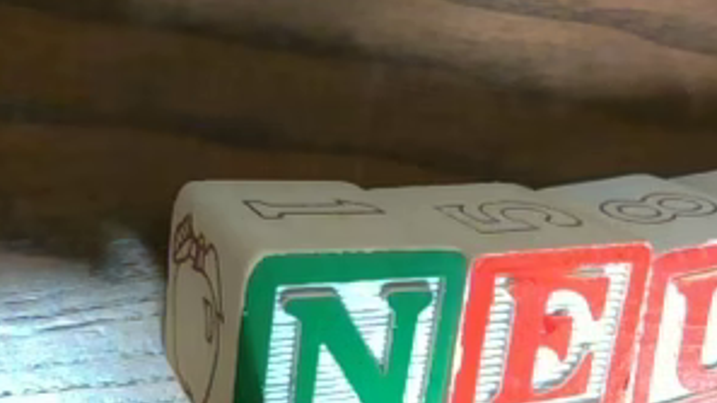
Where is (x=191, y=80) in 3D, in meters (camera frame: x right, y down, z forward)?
(-0.024, -0.017, 0.109)

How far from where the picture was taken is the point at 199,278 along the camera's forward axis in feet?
0.33

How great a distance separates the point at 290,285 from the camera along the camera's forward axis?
0.09 meters

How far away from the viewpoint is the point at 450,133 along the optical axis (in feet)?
0.43

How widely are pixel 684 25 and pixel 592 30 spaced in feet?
0.07

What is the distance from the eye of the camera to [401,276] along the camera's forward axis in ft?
0.32

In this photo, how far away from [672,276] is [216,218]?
6.5 cm

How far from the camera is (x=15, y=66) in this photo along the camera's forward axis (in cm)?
9.6

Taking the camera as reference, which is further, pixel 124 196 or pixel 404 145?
pixel 404 145

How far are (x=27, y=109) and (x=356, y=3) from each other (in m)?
0.05

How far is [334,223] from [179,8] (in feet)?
0.12

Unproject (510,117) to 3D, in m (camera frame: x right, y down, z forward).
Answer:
(0.024, -0.014, 0.137)

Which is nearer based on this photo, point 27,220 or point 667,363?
point 27,220

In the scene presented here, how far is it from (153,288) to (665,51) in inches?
3.84

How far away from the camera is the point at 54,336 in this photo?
0.358 ft

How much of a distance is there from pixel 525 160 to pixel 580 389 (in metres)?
0.04

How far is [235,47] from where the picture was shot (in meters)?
0.11

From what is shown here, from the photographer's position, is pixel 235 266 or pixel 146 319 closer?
pixel 235 266

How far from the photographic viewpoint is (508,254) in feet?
0.34

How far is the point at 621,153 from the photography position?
0.15 metres

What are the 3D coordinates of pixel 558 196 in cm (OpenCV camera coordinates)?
(3.1, -0.1, 13.4)
